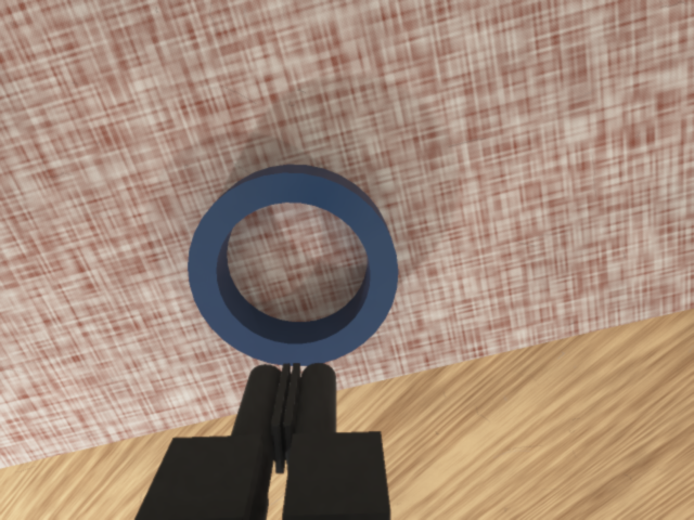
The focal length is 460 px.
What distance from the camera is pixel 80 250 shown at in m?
0.245

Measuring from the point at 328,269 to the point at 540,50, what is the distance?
0.149 m

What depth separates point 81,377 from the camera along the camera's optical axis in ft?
0.897

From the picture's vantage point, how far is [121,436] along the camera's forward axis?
0.950ft

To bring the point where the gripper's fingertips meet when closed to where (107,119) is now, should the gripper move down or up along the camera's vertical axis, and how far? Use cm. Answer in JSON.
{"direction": "up", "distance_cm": 10.7}

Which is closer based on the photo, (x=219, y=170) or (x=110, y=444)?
(x=219, y=170)

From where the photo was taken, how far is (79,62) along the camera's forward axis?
0.212 meters

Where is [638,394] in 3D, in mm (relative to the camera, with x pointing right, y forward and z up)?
(184, 290, -85)

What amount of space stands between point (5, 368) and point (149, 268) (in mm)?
113

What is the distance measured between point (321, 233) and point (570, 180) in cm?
13.2

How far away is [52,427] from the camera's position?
28.6 cm

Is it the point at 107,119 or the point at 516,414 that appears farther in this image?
the point at 516,414

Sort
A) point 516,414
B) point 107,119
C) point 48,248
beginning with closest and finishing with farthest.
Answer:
point 107,119, point 48,248, point 516,414

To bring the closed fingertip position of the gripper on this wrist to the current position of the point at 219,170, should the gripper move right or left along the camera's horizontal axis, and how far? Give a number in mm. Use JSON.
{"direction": "left", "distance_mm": 47}

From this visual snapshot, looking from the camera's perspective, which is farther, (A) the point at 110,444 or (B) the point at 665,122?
(A) the point at 110,444

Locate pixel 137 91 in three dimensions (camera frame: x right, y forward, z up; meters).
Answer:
(-0.099, 0.217, 0.080)

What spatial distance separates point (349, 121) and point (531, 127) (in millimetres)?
90

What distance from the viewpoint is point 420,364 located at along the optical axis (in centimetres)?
27.5

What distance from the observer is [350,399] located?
0.939 ft

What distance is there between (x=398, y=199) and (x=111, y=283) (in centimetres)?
16.3

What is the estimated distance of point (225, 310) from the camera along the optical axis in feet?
0.763

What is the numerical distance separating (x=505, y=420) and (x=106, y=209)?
0.267 m

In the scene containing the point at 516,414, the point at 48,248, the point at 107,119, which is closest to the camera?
the point at 107,119

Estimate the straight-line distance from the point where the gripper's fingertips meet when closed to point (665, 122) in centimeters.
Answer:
22.1

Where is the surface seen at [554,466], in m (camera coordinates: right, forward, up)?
(0.140, 0.310, -0.140)

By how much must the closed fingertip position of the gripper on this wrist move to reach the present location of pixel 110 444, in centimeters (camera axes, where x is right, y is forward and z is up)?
(-13.5, 15.0, -7.9)

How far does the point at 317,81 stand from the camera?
0.217 metres
